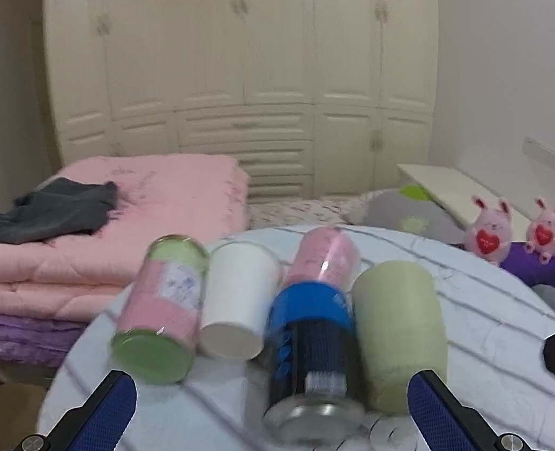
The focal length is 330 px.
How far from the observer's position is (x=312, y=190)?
2106 millimetres

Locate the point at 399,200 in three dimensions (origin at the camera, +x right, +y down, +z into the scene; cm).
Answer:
(50.4, -11.7, 131.0)

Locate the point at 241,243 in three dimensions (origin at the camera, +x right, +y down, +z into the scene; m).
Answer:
(-0.032, 0.016, 0.296)

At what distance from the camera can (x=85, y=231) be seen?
0.812 m

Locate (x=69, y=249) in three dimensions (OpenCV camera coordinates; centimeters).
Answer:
(-53.8, 4.5, 73.6)

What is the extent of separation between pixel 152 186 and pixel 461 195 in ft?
4.253

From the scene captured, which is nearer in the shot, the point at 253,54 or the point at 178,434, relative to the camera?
the point at 178,434

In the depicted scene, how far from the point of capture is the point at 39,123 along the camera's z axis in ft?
9.059

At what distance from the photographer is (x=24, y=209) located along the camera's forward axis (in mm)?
841

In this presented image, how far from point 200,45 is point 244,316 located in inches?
72.55

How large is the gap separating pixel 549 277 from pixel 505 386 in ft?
2.128

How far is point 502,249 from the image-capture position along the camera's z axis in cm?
61.1

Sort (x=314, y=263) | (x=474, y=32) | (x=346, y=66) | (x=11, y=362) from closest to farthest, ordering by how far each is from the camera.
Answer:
(x=314, y=263) → (x=11, y=362) → (x=474, y=32) → (x=346, y=66)

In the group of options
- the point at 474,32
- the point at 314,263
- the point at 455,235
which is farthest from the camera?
the point at 474,32

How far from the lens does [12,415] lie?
41.3 centimetres

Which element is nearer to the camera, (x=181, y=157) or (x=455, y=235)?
(x=455, y=235)

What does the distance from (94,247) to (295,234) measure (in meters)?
0.575

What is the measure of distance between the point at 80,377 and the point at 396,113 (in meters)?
2.100

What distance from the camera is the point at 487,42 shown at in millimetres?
1258

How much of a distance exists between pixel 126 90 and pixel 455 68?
1926mm

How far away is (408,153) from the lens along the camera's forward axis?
2.041 meters

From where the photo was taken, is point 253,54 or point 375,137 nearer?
point 253,54

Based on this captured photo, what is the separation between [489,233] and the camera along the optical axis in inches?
24.27
